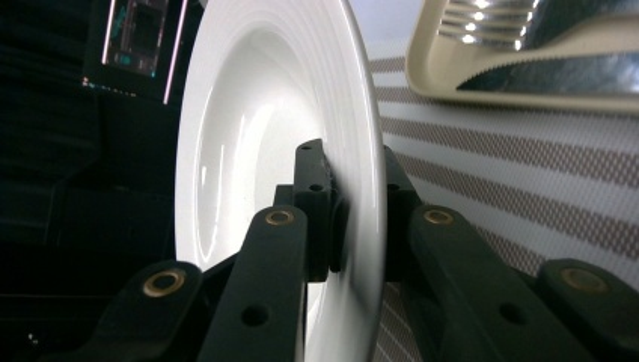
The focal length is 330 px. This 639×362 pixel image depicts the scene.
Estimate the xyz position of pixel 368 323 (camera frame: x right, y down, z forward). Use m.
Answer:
(0.011, 0.033, 0.076)

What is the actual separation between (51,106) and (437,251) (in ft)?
7.221

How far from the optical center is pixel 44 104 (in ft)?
5.521

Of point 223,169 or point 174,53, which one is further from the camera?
point 174,53

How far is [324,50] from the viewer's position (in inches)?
3.75

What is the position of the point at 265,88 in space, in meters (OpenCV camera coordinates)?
(-0.031, -0.054, 0.191)

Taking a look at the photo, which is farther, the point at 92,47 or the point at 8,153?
the point at 8,153

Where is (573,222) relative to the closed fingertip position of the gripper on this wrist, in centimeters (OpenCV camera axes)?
(9.1, 2.0, 1.5)

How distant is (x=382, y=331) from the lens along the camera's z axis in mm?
204

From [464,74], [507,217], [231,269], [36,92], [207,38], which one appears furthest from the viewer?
[36,92]

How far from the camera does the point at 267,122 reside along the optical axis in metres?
0.200

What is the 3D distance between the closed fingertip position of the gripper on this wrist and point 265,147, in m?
0.103

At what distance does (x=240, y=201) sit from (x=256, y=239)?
15.8 cm

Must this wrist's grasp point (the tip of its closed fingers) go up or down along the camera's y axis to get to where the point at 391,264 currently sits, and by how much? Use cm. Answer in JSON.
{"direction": "down", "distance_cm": 2.7}

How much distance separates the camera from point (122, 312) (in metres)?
0.055

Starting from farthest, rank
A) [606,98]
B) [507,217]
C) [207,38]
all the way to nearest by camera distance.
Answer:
[207,38], [507,217], [606,98]

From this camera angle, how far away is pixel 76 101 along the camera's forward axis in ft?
5.651

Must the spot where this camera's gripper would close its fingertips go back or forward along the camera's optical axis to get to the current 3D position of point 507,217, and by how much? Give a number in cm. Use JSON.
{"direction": "forward", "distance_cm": 3.9}

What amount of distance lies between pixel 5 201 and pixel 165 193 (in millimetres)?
894

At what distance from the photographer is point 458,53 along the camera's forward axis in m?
0.187

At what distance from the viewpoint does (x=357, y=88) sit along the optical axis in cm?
8.0

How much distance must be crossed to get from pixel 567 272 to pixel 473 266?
0.062 feet

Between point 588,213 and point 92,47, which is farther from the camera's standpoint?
point 92,47

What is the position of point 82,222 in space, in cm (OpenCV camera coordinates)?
(-96.2, 16.6, 131.4)

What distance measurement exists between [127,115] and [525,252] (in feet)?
5.682

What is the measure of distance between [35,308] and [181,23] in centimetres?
125.9

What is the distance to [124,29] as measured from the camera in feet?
4.727
